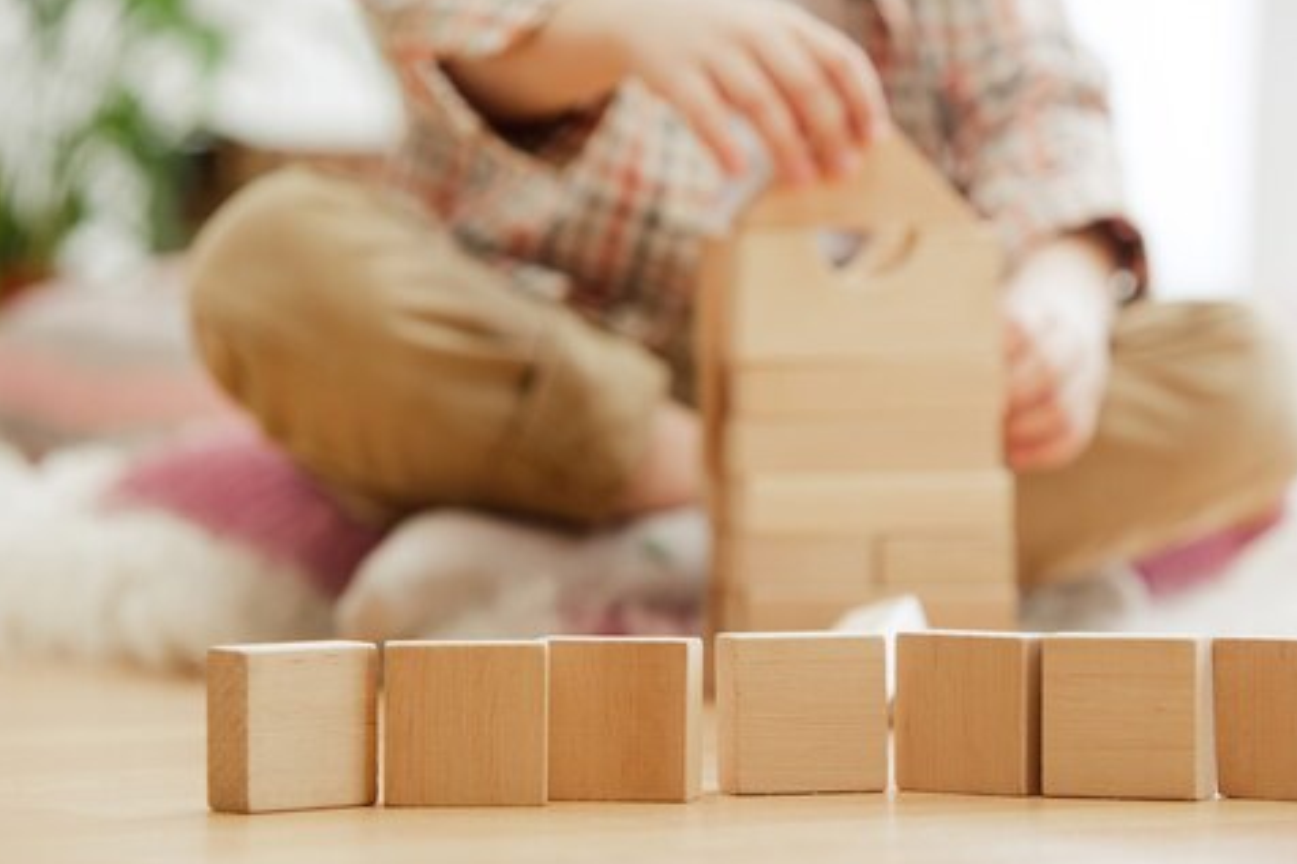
Depth of the pink cushion at column 88, row 366 from the viewer in meters? Return JSON. -> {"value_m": 2.23}
Depth of the block tower from the viewer in meters? Return JSON. -> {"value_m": 1.29}
Depth of the wooden block at column 870, row 502 from the viewer in meters? Return JSON. -> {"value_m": 1.29}
Depth of the row of wooden blocks from the viewer in meters? Return JSON. -> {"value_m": 1.03}
Depth of the surface at column 1156, row 88 from the viewer in meters? Return JSON. -> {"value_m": 2.62}
Depth of the surface at column 1292, row 385 from the viewer in meters? Return JSON. -> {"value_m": 1.42}
Checking: how far is the surface at column 837, row 437 from my camera right now in meters? Return JSON. -> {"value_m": 1.29}
